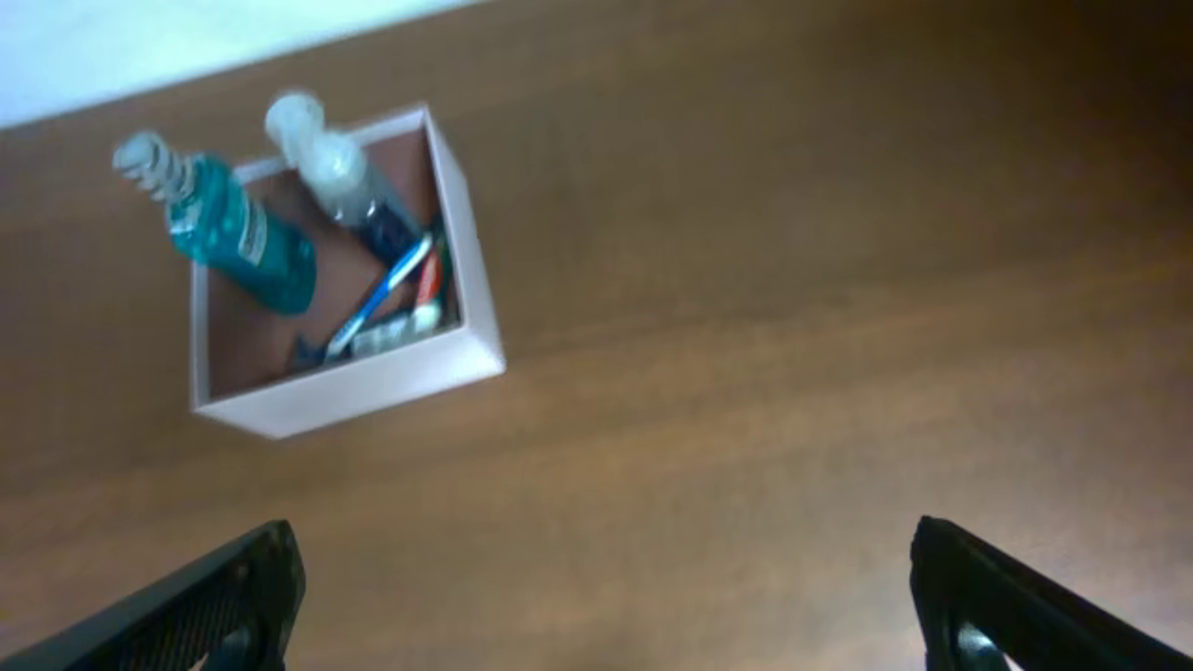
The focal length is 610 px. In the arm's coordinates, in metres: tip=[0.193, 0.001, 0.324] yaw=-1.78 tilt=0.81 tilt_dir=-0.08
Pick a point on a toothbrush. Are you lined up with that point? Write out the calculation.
Toothbrush: at (416, 254)
Where the gripper would land, going straight down: (660, 566)
Gap right in the image: about -0.184 m
Gap up in the image: about 0.231 m
Image right, in the arm's axes = (cos(yaw), sin(yaw)) = (cos(-1.78), sin(-1.78)) = (-0.208, -0.978)
Image up, in the arm's axes = (-sin(yaw), cos(yaw)) = (0.978, -0.208)
Move = gap right * image right + gap up * image up = -0.184 * (-0.208, -0.978) + 0.231 * (0.978, -0.208) = (0.264, 0.132) m
Goal = tip + move = (0.193, 0.001) + (0.264, 0.132) = (0.457, 0.133) m
Distance to move = sqrt(0.264^2 + 0.132^2) = 0.295 m
Lined up (within 0.02 m)? 0.295 >= 0.02, so no
